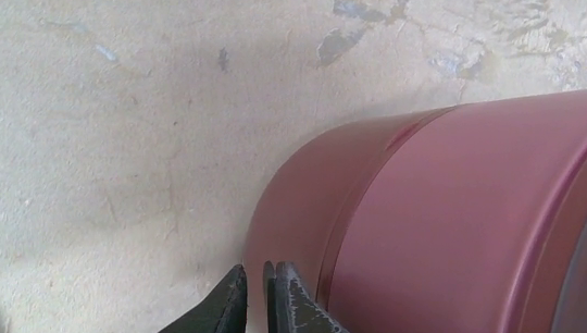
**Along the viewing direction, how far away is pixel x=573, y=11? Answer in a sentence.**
It's about 34.0 cm away.

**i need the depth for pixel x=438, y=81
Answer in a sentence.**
Pixel x=438, y=81 sits about 28.8 cm away.

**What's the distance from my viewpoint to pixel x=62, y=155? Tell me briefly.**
About 20.0 cm.

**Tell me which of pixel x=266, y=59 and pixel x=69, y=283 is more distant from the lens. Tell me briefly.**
Probably pixel x=266, y=59.

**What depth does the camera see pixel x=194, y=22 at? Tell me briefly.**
22.4 cm, roughly.

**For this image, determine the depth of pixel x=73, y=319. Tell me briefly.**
20.3 cm, roughly.

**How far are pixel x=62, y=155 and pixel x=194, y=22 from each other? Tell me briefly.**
Approximately 8.5 cm.

